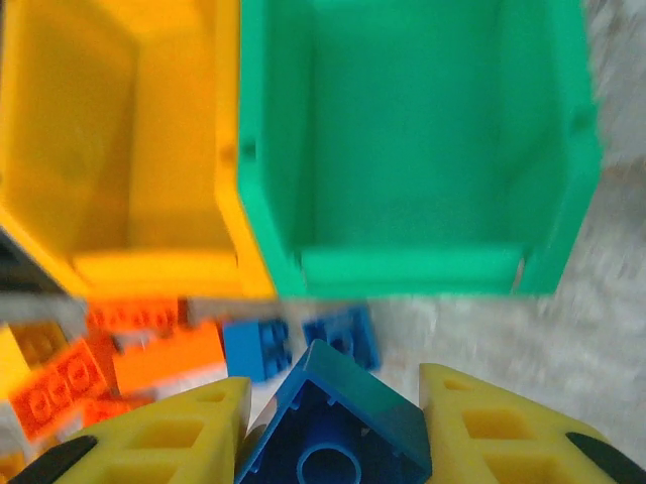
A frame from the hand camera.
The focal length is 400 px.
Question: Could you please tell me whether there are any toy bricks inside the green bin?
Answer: No, it looks empty.

Question: The point at (x=578, y=266) — depth? Answer in millimeters. Number only.
Answer: 188

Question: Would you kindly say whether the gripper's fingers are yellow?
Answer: Yes, they are yellow.

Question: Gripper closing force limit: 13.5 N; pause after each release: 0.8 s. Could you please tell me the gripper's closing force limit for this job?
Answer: 13.5 N

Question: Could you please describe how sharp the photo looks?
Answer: Rather soft and blurry.

Question: Camera-to-green open-top plastic bin @ (x=424, y=270) range? Answer in millimeters. Number only.
Answer: 165

